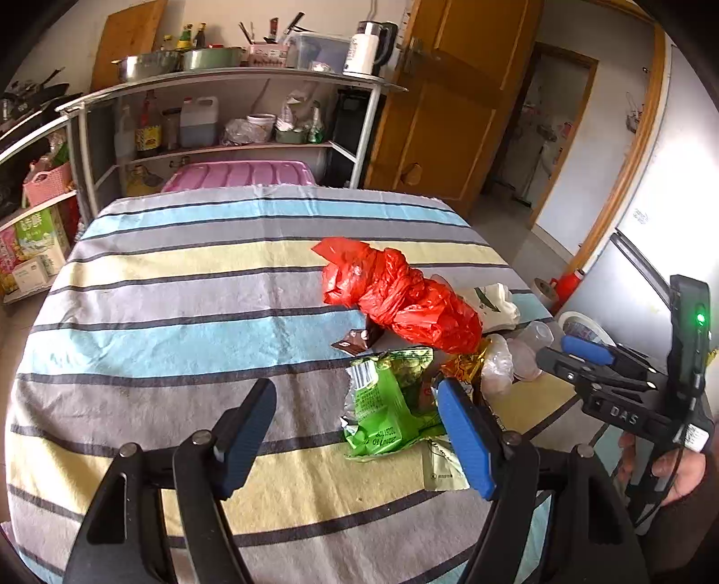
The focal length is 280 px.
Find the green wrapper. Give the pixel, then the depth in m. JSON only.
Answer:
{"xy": [387, 404], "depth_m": 0.135}

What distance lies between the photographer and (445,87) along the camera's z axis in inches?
35.23

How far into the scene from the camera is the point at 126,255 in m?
0.214

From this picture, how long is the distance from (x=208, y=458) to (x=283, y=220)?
0.951 feet

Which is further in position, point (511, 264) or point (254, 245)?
point (511, 264)

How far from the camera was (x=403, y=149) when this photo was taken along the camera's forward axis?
109.7 centimetres

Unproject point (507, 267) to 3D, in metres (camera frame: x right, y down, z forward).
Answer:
(0.221, -0.060, 0.356)

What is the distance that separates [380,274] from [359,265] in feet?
0.050

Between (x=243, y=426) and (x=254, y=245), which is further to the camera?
(x=254, y=245)

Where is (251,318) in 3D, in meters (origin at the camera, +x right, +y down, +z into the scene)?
(-0.080, 0.007, 0.202)

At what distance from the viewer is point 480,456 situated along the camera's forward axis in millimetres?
67

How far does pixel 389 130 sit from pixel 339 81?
326 millimetres

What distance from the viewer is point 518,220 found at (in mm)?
2328

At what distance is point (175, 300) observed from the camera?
0.194 metres

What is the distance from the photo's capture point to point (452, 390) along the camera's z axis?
10.0 centimetres

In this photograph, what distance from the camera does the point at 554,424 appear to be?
0.182 metres

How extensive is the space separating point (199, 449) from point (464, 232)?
1.408 feet

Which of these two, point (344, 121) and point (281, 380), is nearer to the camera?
point (281, 380)
